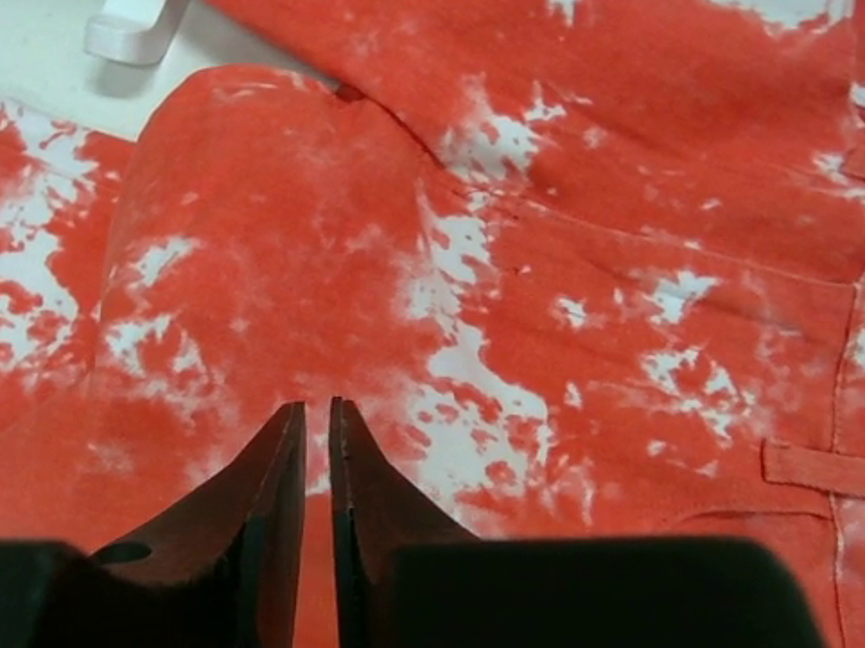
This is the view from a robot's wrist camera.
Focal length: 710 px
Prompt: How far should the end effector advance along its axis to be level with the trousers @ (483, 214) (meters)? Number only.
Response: 0.122

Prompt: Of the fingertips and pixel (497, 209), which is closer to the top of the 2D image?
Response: pixel (497, 209)

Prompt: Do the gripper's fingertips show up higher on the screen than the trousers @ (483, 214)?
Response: no

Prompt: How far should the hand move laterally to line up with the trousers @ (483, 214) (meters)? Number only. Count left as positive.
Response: -0.059

